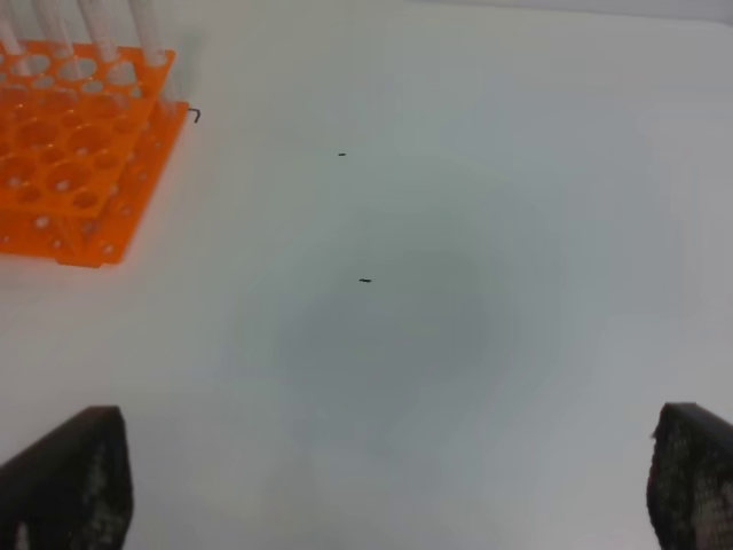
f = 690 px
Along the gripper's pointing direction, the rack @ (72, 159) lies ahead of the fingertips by 13.9 inches.
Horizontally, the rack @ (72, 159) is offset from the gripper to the left.
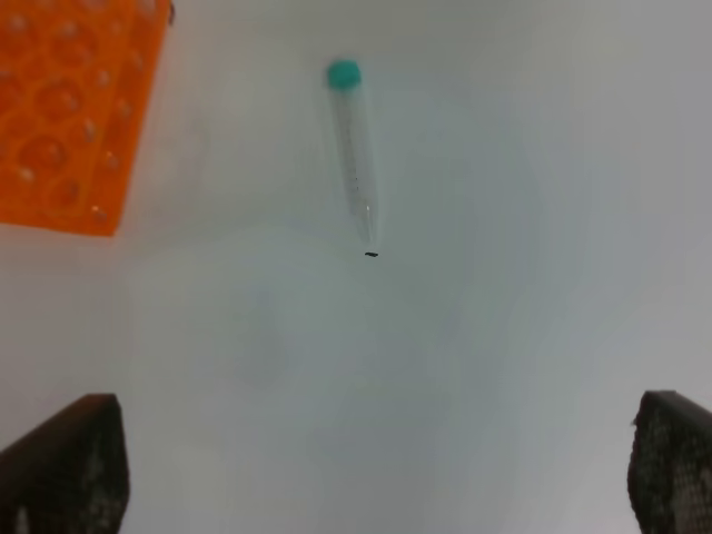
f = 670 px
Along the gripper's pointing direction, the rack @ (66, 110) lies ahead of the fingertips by 11.5 inches.
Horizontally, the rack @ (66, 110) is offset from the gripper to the left.
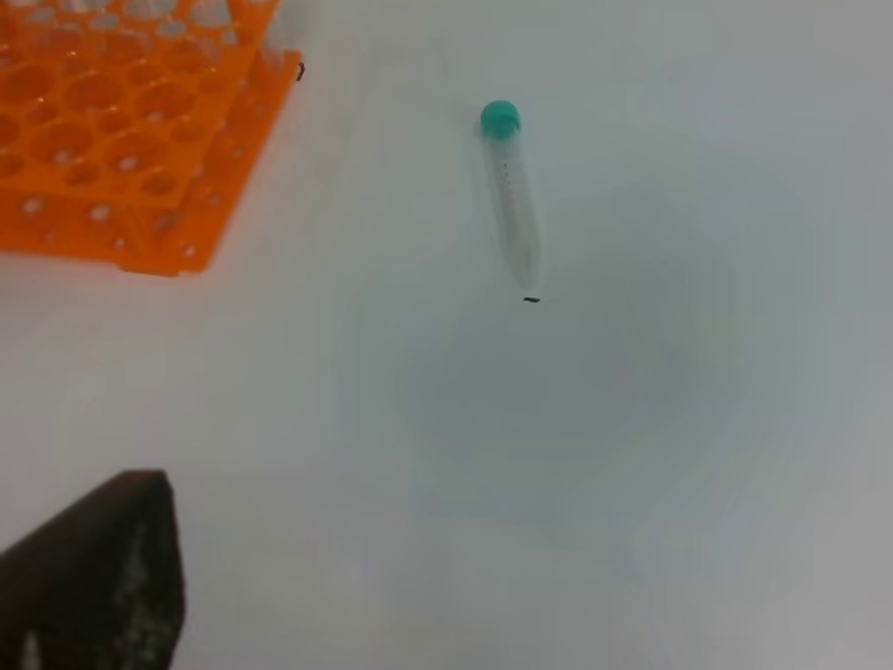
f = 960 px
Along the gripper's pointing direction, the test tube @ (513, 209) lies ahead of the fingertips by 15.3 inches.
